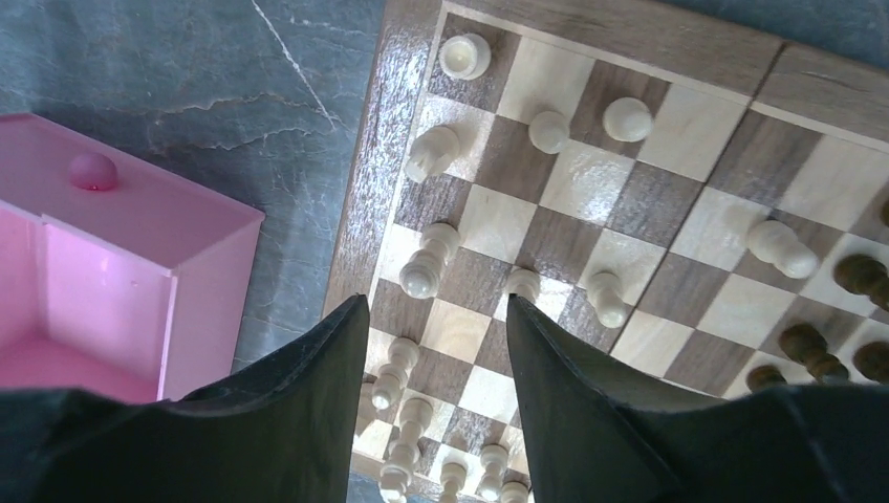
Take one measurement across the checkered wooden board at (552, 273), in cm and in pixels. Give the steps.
Actual span ≈ 21.5 cm
Edge pixels: (386, 232), (854, 349)
Apparent span = √((854 − 386)² + (349 − 232)²) = 482 px
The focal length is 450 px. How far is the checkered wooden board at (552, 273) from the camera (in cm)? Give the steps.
Depth = focal length × actual span ÷ apparent span = 450 × 21.5 ÷ 482 = 20.1 cm
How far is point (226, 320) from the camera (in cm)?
26.4
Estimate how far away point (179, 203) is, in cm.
23.1
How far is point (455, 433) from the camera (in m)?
0.26
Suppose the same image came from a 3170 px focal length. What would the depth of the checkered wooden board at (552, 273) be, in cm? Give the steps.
Depth = focal length × actual span ÷ apparent span = 3170 × 21.5 ÷ 482 = 141.4 cm
